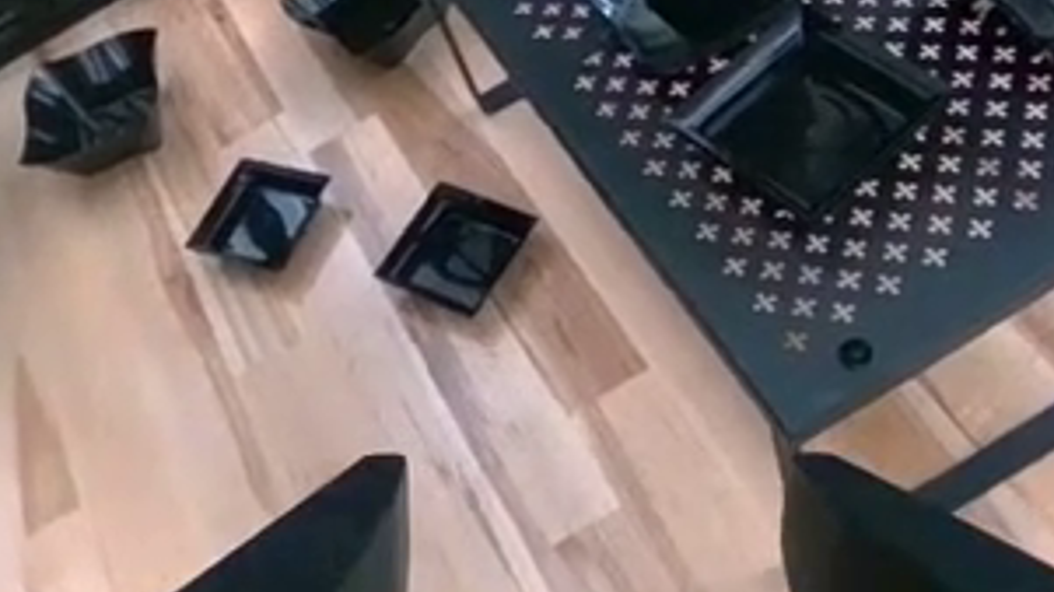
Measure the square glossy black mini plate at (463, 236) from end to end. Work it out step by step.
True size: about 5.7 cm
Endpoints: (428, 295), (485, 199)
Apparent size = sqrt((485 - 428)^2 + (295 - 199)^2) = 112 px
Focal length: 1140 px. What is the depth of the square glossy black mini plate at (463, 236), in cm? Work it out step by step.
Depth = focal length * true size / apparent size = 1140 * 5.7 / 112 = 58.0 cm
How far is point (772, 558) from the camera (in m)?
0.452
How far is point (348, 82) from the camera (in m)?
0.660
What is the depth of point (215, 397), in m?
0.570
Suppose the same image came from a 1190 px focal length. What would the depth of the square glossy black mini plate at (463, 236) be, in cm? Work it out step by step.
Depth = focal length * true size / apparent size = 1190 * 5.7 / 112 = 60.6 cm
